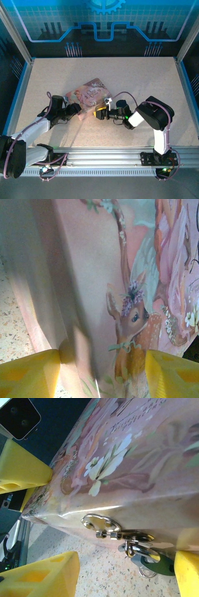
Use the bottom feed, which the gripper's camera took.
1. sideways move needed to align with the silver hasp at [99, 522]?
1.2 cm to the left.
